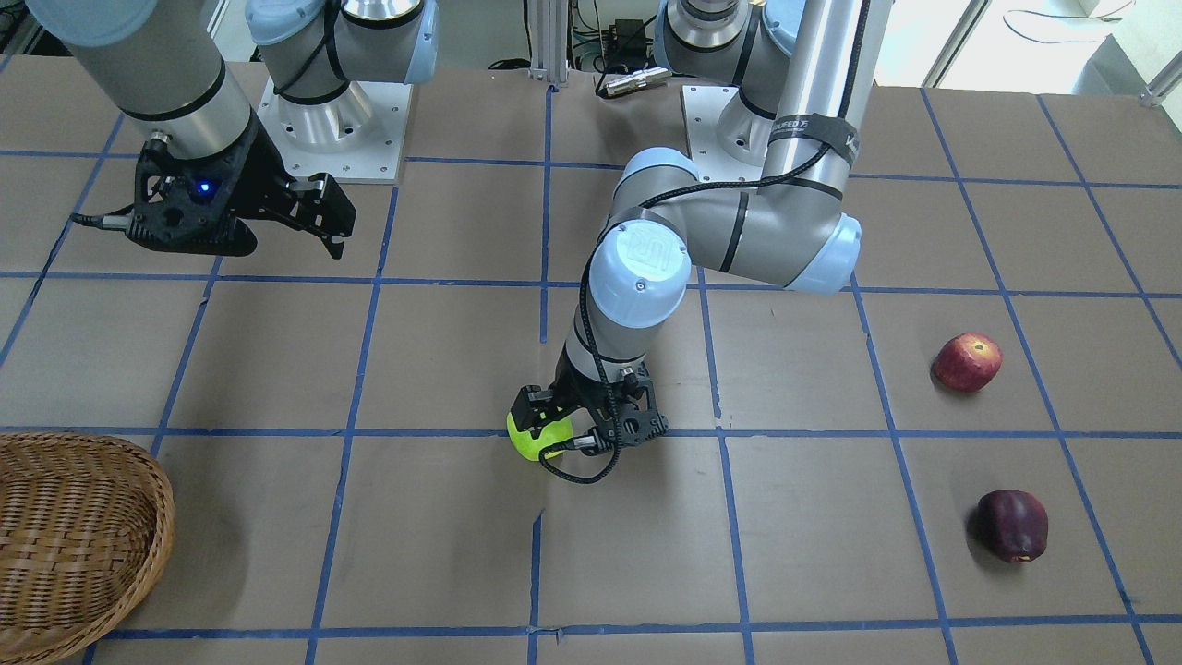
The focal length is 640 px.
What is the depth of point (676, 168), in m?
0.585
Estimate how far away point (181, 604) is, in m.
0.724
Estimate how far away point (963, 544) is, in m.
0.806
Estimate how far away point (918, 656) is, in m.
0.741
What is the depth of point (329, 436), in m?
0.837
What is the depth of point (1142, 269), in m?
1.039
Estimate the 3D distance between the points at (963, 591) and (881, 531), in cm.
11.0
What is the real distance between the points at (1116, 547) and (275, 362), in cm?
112.5
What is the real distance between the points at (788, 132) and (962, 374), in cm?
51.4
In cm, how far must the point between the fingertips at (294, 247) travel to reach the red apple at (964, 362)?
84.0
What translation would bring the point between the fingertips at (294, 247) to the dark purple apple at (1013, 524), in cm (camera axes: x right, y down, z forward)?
78.9, 30.9, 12.5
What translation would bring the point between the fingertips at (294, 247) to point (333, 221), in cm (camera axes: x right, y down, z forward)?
6.6, -1.3, -6.8
